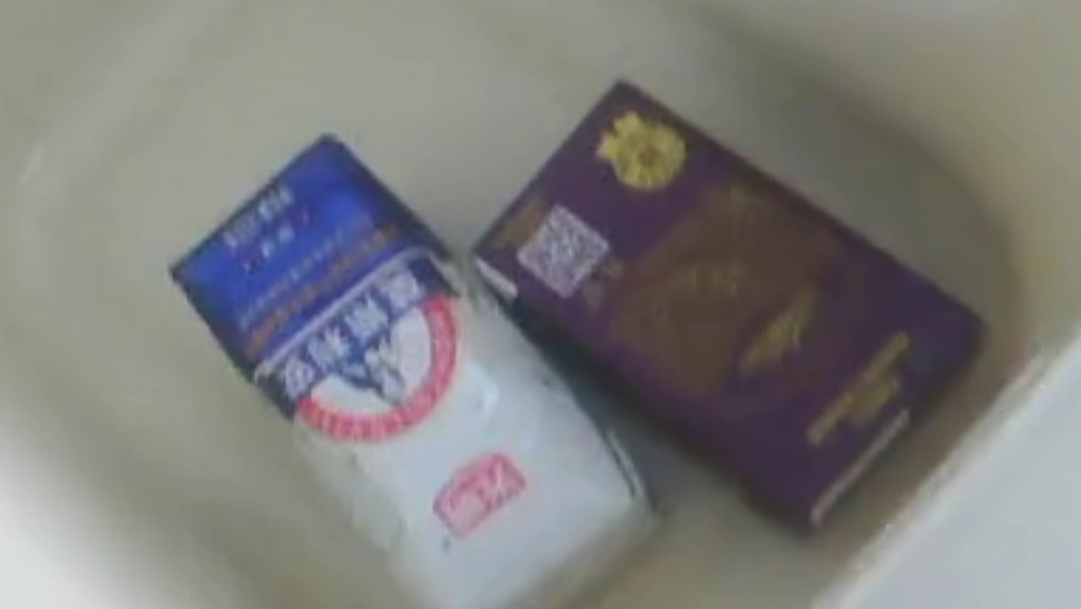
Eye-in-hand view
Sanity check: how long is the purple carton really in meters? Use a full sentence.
The maximum extent of the purple carton is roughly 0.089 metres.

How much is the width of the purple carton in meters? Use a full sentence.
Edge to edge, the purple carton spans 0.051 metres.

